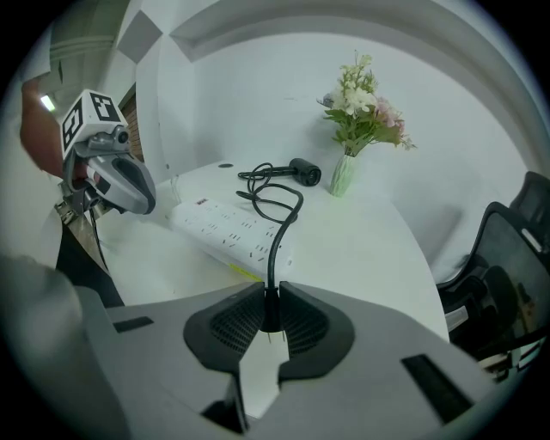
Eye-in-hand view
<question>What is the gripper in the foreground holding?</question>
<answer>A black cable</answer>
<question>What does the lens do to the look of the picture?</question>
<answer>It gives a curved, wide-angle fisheye view with dark corners.</answer>
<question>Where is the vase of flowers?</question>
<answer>It is on the white table, near the wall.</answer>
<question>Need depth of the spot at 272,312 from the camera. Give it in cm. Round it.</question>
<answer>It's 10 cm away.</answer>
